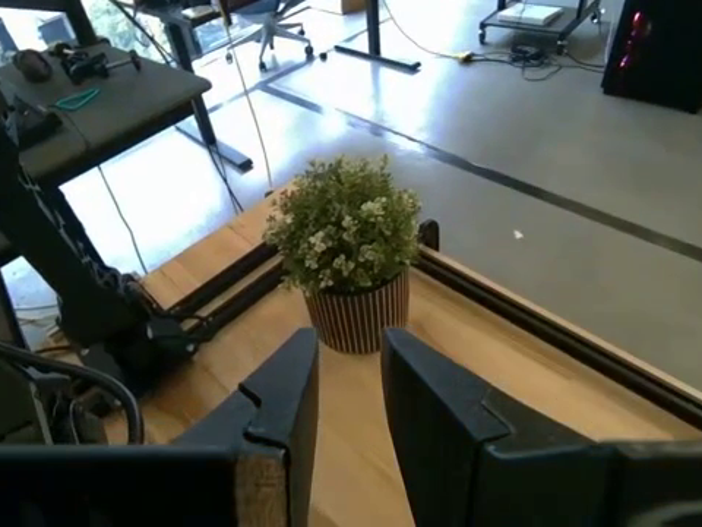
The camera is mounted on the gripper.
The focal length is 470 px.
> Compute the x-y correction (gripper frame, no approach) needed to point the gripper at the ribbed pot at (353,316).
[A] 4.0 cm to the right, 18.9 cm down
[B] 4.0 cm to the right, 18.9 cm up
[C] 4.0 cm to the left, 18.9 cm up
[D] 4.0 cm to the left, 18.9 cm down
A
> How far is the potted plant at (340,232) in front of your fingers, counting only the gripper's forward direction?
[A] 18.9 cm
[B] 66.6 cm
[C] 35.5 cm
C
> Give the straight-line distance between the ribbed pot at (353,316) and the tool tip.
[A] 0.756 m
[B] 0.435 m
B
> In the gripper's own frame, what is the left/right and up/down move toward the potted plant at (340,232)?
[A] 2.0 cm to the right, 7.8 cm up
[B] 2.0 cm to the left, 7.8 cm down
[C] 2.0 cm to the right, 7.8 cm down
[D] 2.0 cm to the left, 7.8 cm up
C
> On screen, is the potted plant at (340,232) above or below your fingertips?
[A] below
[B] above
B
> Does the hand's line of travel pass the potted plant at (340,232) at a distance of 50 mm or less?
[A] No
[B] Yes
A
